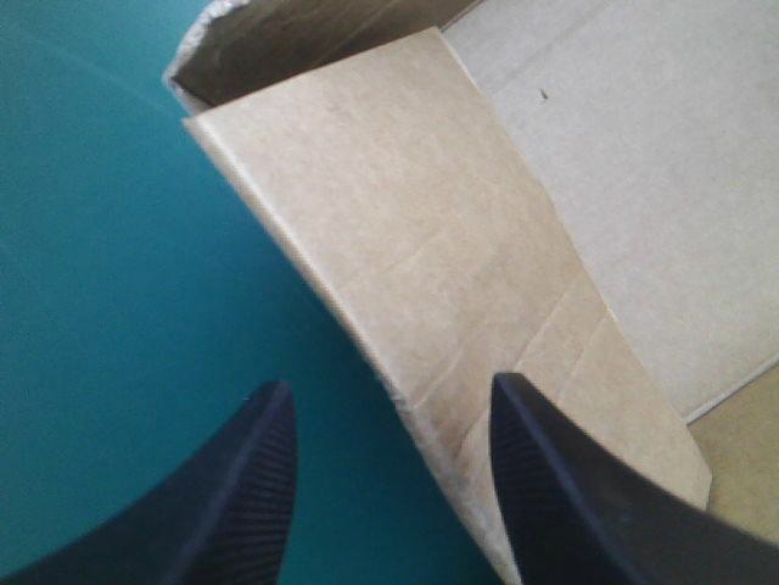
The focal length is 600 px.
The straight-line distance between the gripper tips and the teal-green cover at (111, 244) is 17 cm.
